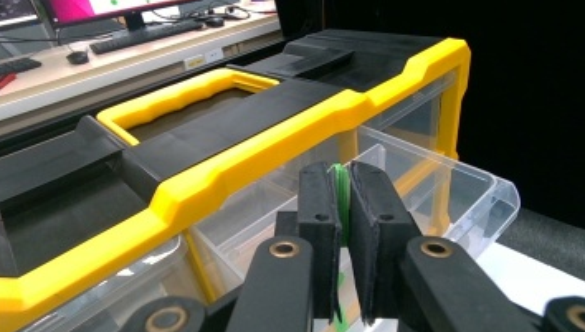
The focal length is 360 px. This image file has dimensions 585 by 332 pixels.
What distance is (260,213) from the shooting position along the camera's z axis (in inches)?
8.06

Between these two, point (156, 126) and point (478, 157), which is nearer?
point (156, 126)

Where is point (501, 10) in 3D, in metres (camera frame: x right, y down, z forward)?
(0.570, -0.423, 0.961)

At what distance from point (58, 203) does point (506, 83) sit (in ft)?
3.89

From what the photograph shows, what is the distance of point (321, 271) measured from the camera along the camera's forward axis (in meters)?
0.08

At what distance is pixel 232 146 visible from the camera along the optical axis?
0.588 feet

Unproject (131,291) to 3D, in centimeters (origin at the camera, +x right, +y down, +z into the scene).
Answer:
(-7.1, 5.6, 15.9)

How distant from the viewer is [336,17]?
4.101 ft

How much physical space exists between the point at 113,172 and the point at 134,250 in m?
0.06

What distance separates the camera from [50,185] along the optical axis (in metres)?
0.18

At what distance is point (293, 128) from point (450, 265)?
134 mm

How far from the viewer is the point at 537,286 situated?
430mm

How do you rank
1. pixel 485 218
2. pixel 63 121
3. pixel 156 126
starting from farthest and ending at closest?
pixel 63 121 → pixel 156 126 → pixel 485 218

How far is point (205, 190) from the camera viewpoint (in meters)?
0.16

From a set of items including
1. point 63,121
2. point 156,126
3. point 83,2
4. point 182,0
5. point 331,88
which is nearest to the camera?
point 331,88

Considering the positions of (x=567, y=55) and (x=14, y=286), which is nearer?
(x=14, y=286)

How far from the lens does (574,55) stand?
2.962 ft

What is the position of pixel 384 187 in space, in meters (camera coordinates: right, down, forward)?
(0.024, 0.006, 0.092)

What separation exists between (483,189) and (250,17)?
1556 mm

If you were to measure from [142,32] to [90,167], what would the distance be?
151.9 cm

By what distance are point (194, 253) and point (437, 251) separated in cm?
12.8

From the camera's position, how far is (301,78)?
0.832 ft

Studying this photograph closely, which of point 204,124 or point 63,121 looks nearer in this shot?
point 204,124
